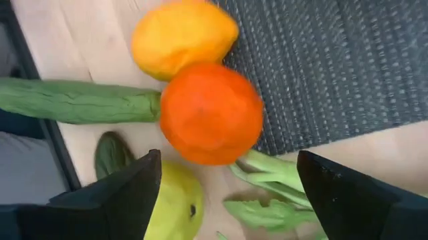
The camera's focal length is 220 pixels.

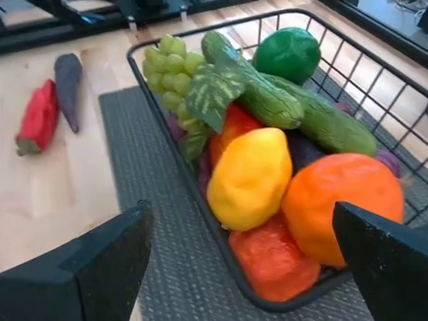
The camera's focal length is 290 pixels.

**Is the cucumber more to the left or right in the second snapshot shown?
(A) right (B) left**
(A)

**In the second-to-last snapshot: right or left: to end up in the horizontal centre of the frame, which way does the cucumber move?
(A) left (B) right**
(B)

